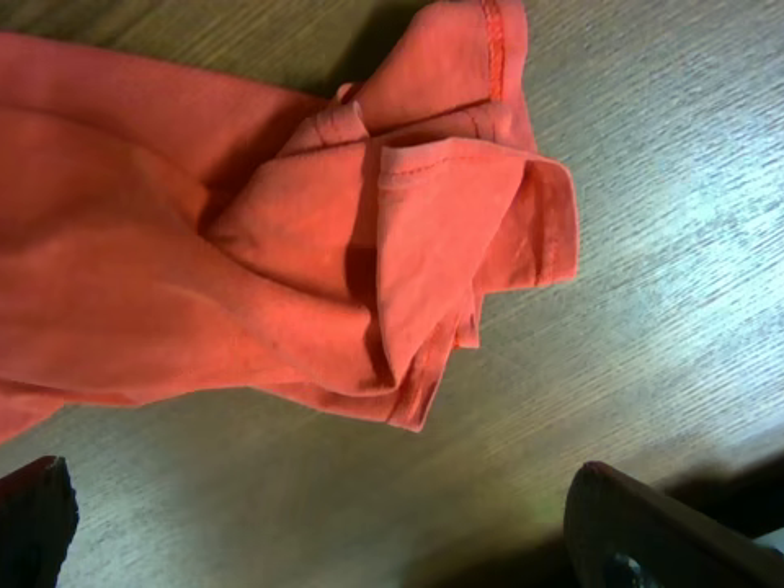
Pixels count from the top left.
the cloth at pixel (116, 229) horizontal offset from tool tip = left 8 cm
